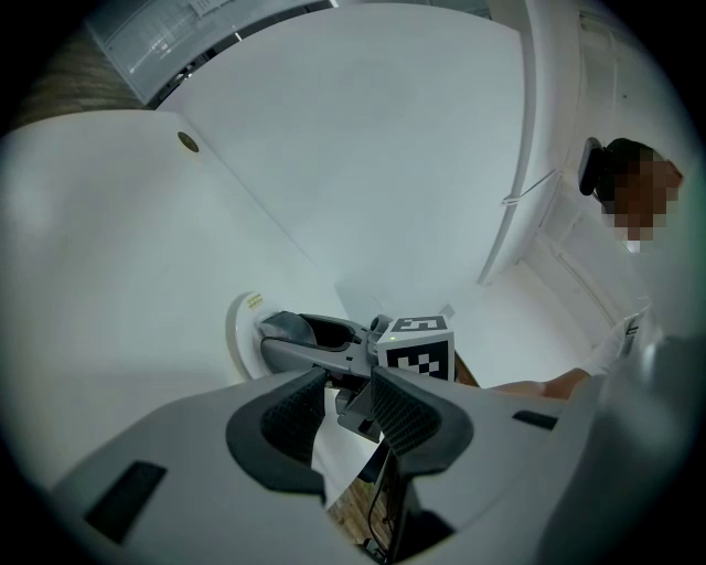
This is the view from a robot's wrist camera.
Tell me the distance between the camera and the spot at pixel (x=365, y=400).
=> approx. 6.4 inches
Measure how far the spot at pixel (x=464, y=149) and the spot at pixel (x=318, y=300) are from each other.
=> approx. 34.3 inches
Depth reading at the spot at pixel (x=492, y=245)?
=> approx. 51.2 inches
Which is farther from the spot the photo was taken from, the spot at pixel (x=445, y=296) or the spot at pixel (x=322, y=224)?
=> the spot at pixel (x=445, y=296)
Report the depth value at the spot at pixel (x=318, y=300).
=> approx. 19.7 inches
